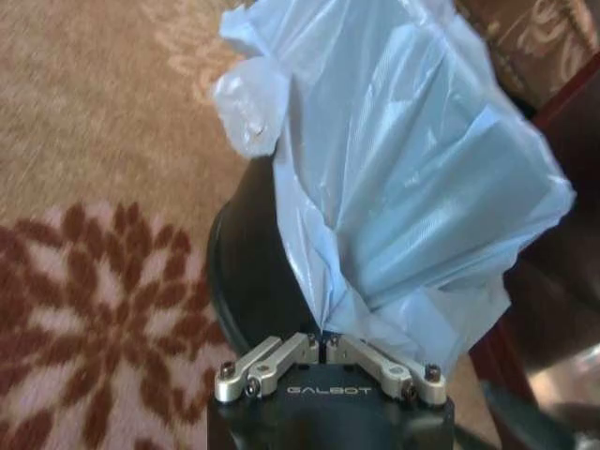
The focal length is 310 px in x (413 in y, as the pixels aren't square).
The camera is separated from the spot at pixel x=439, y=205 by 0.185 metres.
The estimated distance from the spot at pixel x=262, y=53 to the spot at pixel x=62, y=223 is 0.213 metres.
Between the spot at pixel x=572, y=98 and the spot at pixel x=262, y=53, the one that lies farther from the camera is the spot at pixel x=572, y=98.
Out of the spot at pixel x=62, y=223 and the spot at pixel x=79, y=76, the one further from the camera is the spot at pixel x=79, y=76.
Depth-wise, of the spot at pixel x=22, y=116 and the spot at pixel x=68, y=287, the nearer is the spot at pixel x=68, y=287.
